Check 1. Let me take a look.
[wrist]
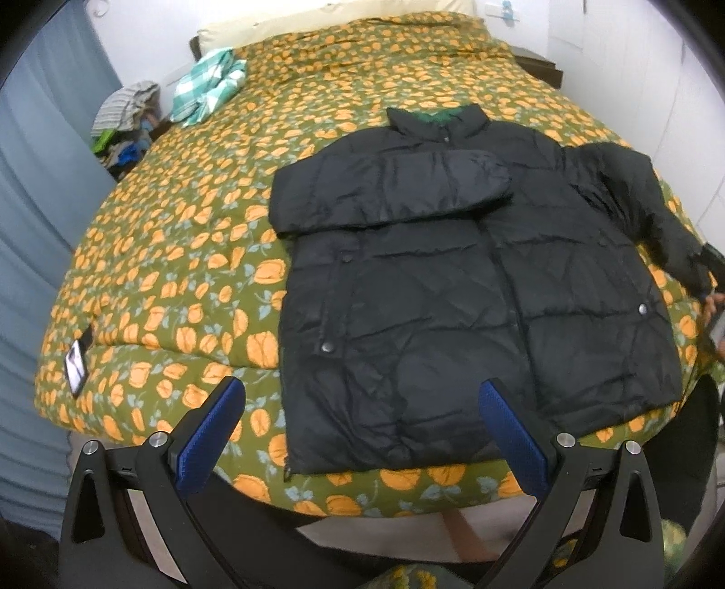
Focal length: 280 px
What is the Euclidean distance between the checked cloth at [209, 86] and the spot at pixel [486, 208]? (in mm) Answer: 1465
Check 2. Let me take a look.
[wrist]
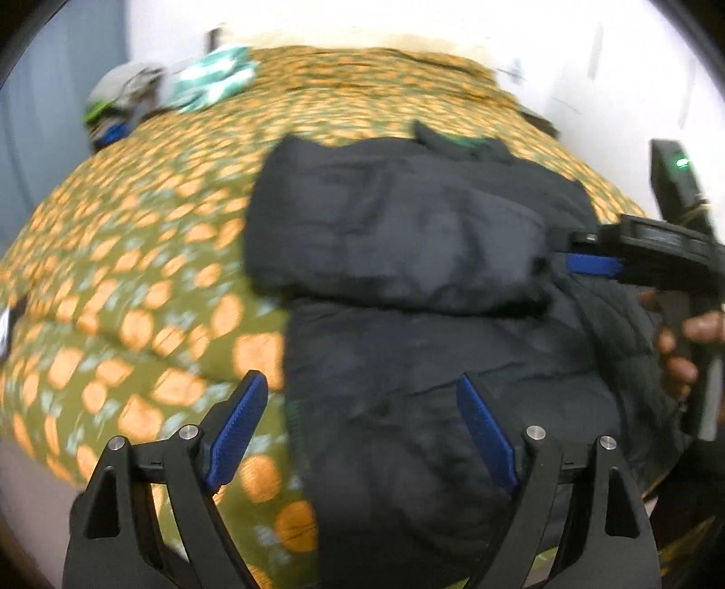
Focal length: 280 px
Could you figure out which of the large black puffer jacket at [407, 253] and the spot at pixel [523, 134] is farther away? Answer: spot at pixel [523, 134]
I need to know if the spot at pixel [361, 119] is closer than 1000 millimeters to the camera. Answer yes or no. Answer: Yes
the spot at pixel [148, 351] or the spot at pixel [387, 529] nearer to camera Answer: spot at pixel [387, 529]
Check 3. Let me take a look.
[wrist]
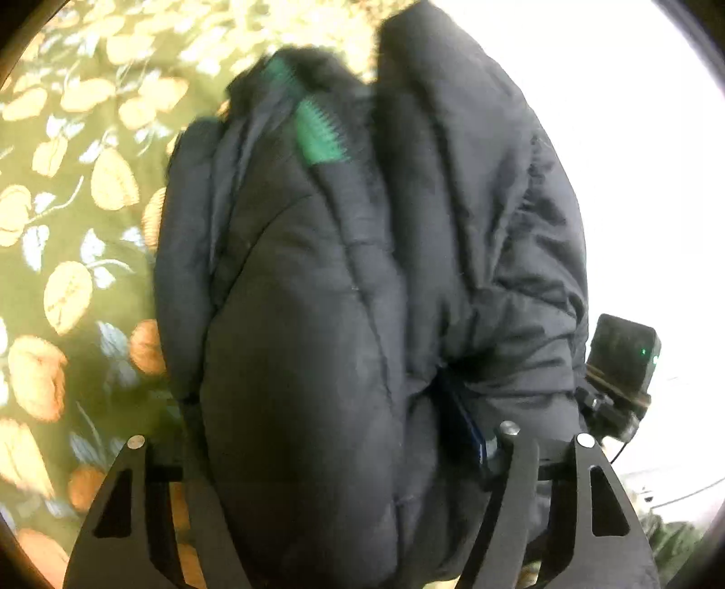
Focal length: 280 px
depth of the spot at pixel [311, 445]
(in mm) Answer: 61
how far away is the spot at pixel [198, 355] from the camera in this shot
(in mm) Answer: 82
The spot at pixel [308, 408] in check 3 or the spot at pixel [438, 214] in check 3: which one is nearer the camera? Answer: spot at pixel [308, 408] in check 3
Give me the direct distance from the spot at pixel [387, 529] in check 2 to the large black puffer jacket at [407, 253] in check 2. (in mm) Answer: 184
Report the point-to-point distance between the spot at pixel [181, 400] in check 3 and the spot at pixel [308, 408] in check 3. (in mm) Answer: 53
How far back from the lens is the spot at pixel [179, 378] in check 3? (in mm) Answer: 80
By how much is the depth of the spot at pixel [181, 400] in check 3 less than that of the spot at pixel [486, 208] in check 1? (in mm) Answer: 263
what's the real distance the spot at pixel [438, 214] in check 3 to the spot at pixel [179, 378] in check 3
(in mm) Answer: 112
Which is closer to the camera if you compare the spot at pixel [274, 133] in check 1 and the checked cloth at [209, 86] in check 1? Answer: spot at pixel [274, 133] in check 1
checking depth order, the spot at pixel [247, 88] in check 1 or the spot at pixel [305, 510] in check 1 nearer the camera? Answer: spot at pixel [305, 510] in check 1
